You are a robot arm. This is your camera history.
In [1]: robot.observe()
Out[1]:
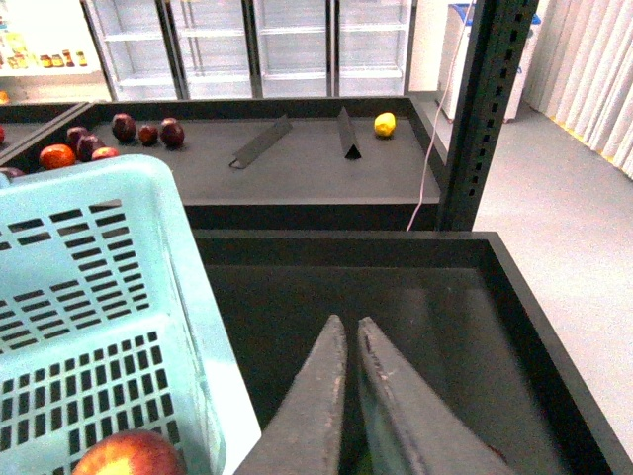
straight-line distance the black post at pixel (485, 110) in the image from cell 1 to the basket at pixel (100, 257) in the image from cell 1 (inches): 22.2
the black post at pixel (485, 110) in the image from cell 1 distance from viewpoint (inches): 23.8
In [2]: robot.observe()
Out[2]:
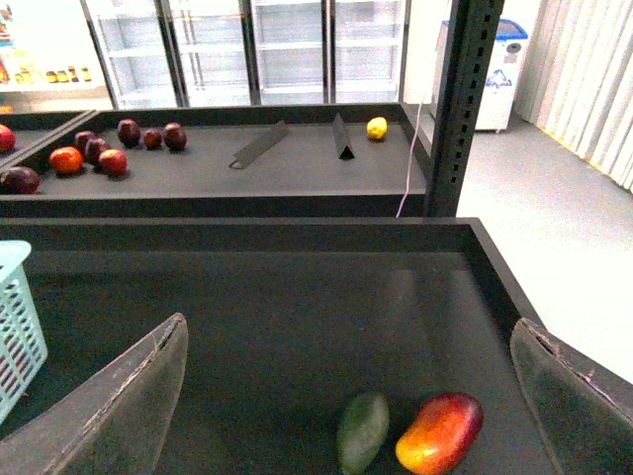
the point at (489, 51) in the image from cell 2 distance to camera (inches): 24.6
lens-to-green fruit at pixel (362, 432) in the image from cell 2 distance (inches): 17.5
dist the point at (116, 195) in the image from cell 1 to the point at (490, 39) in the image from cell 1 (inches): 21.2
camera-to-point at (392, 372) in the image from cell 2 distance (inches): 22.1
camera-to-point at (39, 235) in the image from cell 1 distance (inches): 13.6
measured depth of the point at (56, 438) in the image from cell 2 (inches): 2.4
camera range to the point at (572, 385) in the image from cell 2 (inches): 3.1
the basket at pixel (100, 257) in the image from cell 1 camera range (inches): 14.1
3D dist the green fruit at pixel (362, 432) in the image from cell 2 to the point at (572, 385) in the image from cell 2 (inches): 16.2
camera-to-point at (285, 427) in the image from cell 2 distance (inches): 19.4
